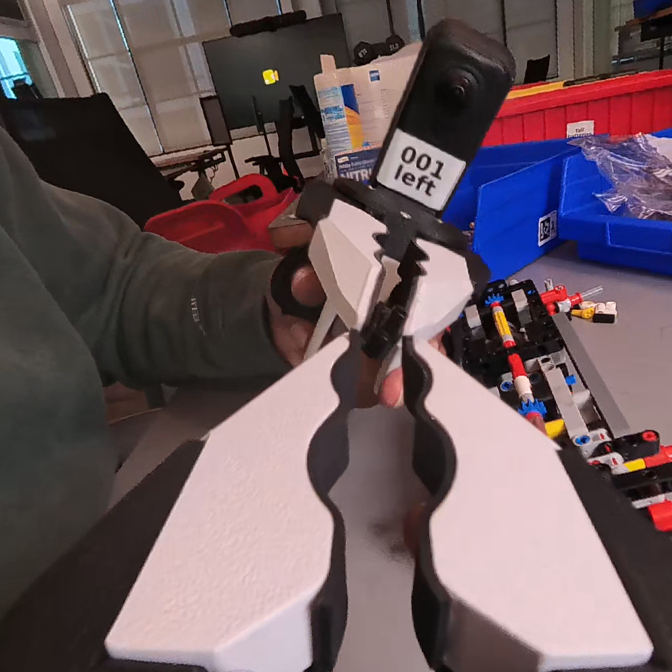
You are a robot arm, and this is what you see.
camera-to-pixel (258, 475) distance (centimeters) = 8.8
pixel (586, 215) minus pixel (517, 517) depth (centimeters) = 45.1
pixel (20, 315) or pixel (662, 577) farther away = pixel (20, 315)
pixel (517, 517) / pixel (258, 475) distance (centimeters) = 4.1
pixel (580, 212) observed depth (centimeters) = 55.9
dist pixel (662, 577) to pixel (104, 656) (centimeters) = 7.0
